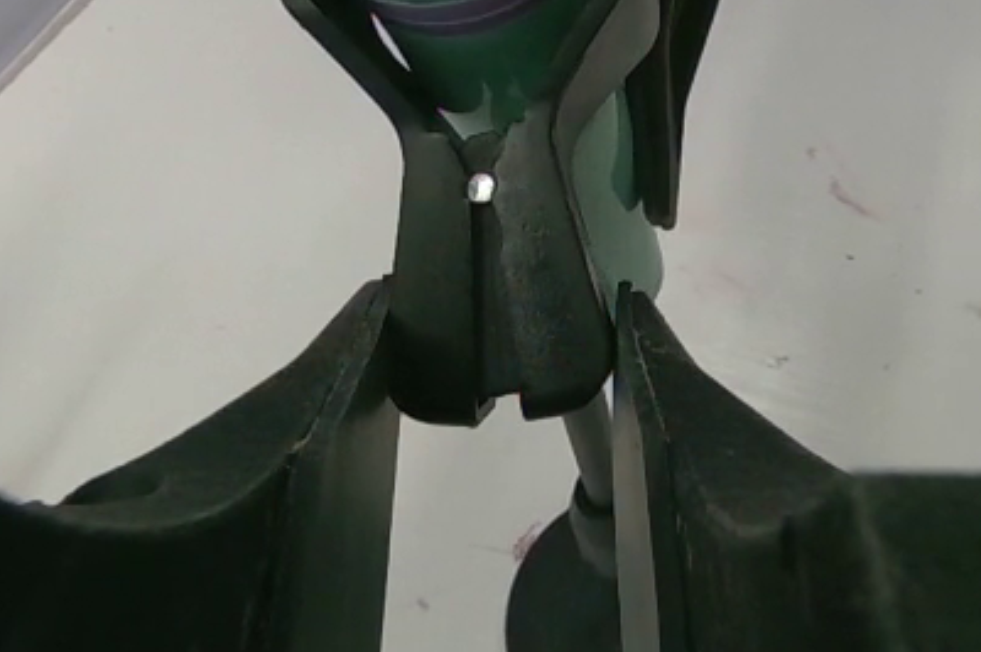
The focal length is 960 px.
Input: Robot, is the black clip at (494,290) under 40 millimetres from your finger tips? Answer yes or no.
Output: Yes
